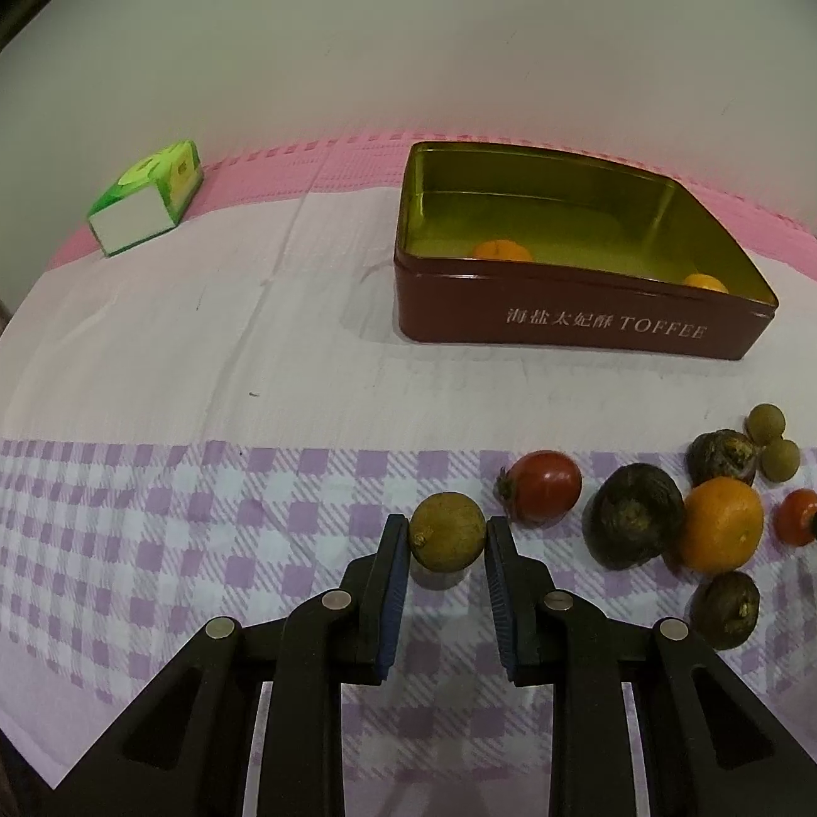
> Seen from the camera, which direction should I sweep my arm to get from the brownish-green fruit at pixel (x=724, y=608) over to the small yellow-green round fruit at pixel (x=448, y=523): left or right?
Left.
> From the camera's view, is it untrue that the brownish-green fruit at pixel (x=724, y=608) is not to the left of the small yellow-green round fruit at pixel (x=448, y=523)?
No.
